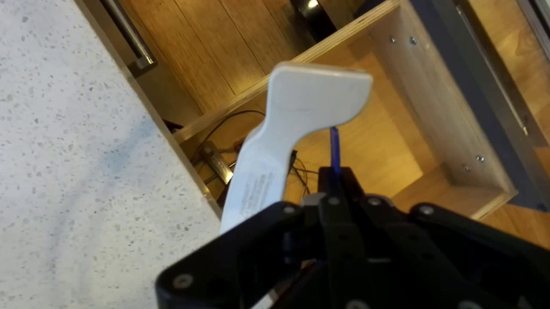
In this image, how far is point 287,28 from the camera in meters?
1.179

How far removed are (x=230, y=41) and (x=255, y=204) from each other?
1094 mm

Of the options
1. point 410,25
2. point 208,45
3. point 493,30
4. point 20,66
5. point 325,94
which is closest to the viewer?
point 325,94

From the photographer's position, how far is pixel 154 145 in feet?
0.831

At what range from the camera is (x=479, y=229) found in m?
0.108

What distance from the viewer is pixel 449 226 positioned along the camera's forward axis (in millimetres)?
111

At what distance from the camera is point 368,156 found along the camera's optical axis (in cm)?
43.7

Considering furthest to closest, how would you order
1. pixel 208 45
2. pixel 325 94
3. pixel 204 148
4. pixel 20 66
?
pixel 208 45, pixel 204 148, pixel 20 66, pixel 325 94

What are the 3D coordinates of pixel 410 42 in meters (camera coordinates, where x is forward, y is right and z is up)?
(0.365, 0.154, 0.132)

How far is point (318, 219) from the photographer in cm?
12.0

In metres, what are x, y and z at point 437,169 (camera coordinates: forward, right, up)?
(0.445, 0.227, -0.019)

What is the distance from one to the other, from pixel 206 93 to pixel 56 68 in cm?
93.4

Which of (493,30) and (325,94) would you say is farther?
(493,30)

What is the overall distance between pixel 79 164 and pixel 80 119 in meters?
0.035

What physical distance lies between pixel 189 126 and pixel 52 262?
166 mm

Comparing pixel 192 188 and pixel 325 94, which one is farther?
pixel 192 188

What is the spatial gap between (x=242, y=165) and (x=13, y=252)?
8.37 inches

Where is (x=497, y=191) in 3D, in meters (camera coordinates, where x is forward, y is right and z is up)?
(0.374, 0.261, -0.042)

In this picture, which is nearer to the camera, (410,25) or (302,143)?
(410,25)

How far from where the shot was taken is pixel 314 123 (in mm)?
162

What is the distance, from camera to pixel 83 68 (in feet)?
0.807

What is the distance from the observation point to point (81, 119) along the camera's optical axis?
9.72 inches

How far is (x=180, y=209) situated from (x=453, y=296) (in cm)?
22.0
